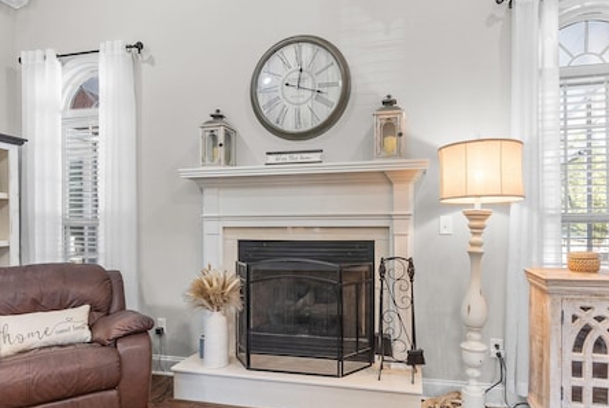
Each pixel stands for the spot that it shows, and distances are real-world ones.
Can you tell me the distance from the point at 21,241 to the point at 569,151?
4.30 metres

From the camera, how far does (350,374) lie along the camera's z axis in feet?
8.52

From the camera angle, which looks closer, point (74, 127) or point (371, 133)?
point (371, 133)

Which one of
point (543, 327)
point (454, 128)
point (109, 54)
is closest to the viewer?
point (543, 327)

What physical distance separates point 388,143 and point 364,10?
1.00m

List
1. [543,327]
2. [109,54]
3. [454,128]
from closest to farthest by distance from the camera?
1. [543,327]
2. [454,128]
3. [109,54]

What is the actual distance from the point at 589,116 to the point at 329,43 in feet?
5.84

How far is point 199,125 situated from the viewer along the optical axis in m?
3.13

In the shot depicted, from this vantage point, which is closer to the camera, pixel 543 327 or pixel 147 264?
pixel 543 327

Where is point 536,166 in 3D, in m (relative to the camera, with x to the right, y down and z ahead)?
(1.44, -0.23, 2.48)

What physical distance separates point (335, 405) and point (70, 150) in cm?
297

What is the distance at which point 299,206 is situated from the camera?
289 cm

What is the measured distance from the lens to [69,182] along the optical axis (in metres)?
3.55

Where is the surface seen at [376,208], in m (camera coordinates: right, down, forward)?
(0.49, 0.03, 2.75)

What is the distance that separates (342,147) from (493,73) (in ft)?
3.62

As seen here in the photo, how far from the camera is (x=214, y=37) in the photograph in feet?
10.4

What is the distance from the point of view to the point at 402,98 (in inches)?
110

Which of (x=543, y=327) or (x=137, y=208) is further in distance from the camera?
(x=137, y=208)

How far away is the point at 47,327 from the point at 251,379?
4.08 feet

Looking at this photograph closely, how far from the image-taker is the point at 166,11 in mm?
3281

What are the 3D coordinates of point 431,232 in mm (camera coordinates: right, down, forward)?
(862, 193, 2741)

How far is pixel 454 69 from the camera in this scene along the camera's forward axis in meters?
2.71

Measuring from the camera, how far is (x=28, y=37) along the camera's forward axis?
368 centimetres
